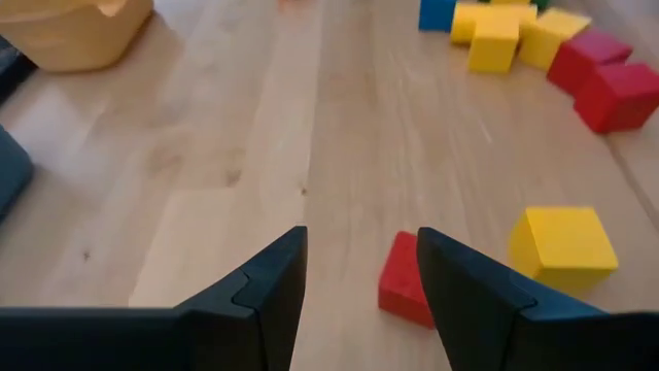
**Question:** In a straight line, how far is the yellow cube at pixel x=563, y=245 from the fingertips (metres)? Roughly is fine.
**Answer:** 0.09 m

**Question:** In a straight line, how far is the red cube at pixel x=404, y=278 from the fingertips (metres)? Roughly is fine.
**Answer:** 0.04 m

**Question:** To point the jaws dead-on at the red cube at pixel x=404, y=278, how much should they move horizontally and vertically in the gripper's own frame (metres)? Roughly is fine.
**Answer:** 0.02 m right; 0.03 m down

